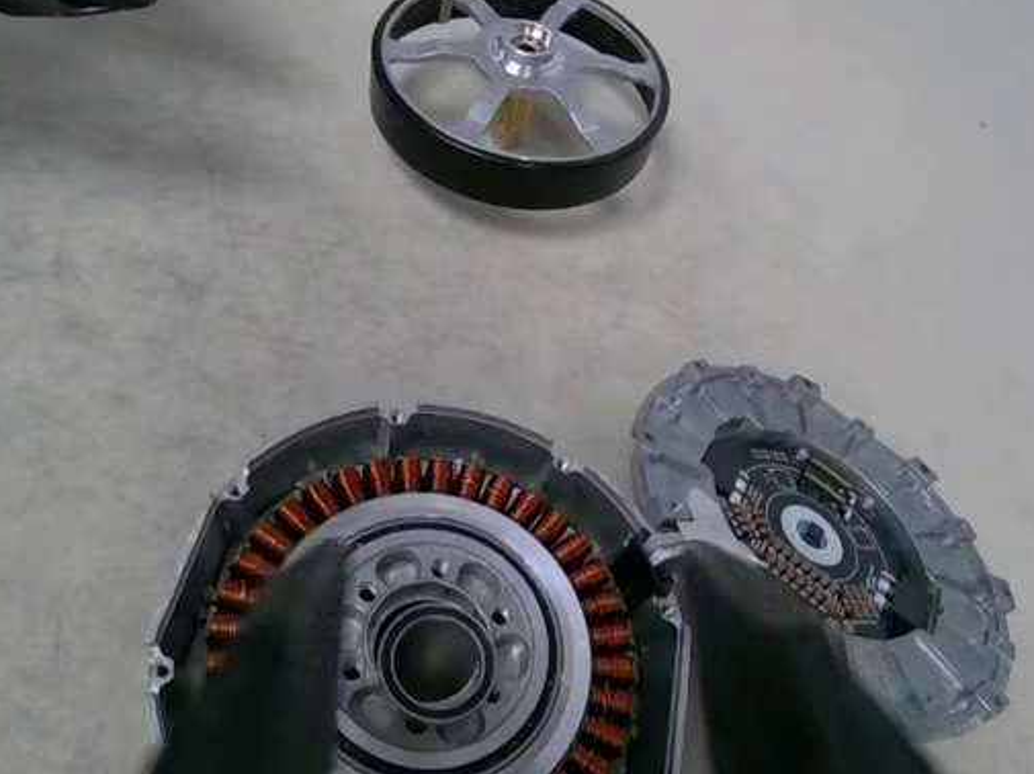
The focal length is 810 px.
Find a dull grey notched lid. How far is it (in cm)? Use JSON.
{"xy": [842, 514], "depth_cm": 17.3}
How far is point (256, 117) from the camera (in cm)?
22.8
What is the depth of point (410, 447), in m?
0.156
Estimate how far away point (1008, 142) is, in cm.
26.9
